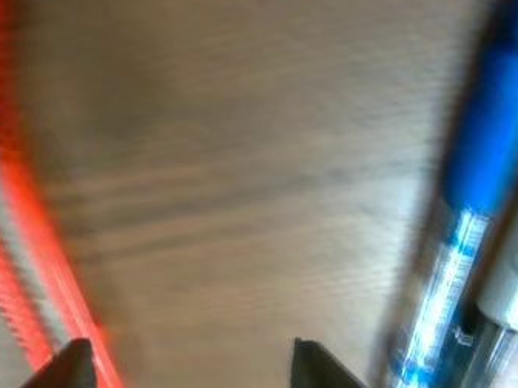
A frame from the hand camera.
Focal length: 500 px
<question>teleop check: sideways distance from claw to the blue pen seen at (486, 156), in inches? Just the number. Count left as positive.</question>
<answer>-3</answer>
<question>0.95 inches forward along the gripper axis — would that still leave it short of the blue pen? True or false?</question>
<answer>true</answer>
